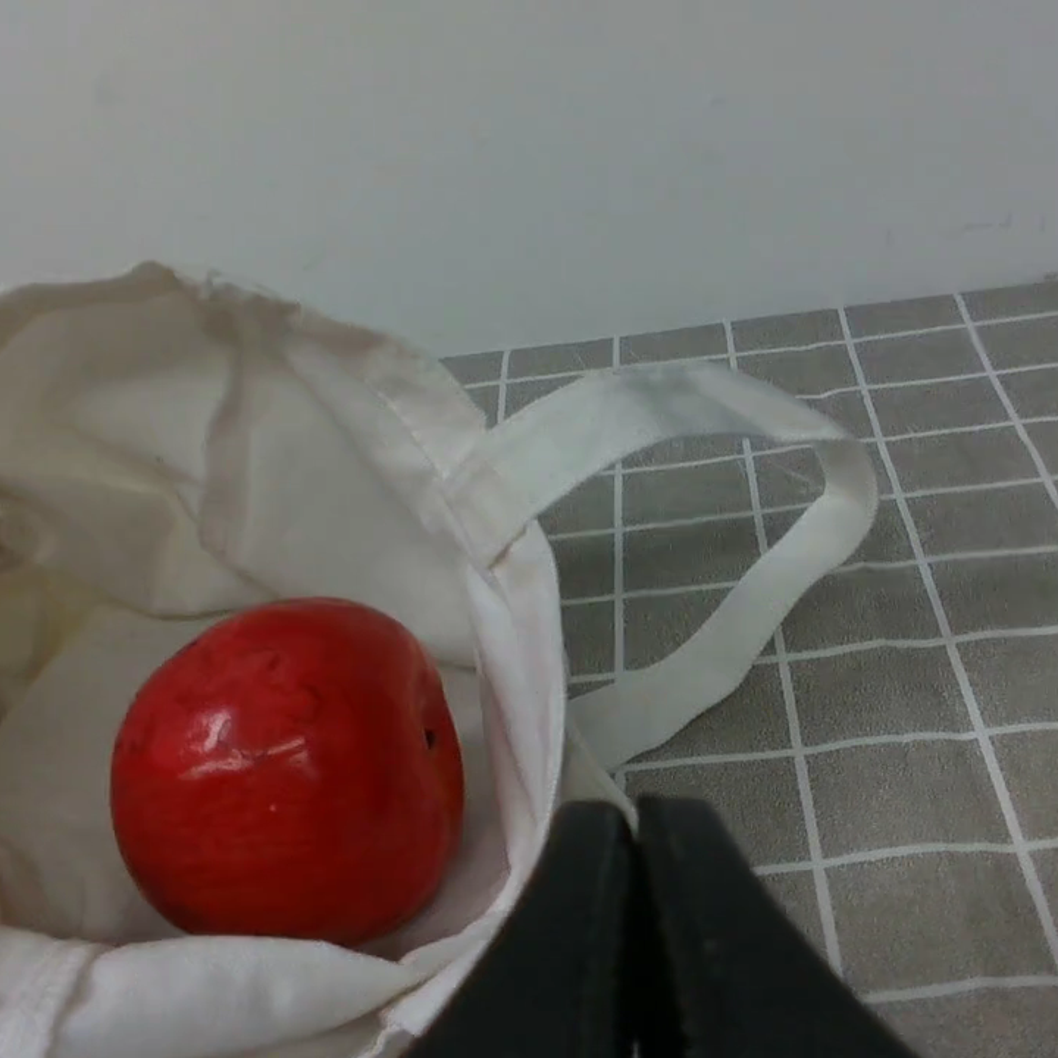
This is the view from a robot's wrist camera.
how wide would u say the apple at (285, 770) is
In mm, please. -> 80 millimetres
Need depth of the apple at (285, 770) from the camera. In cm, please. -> 27.9 centimetres
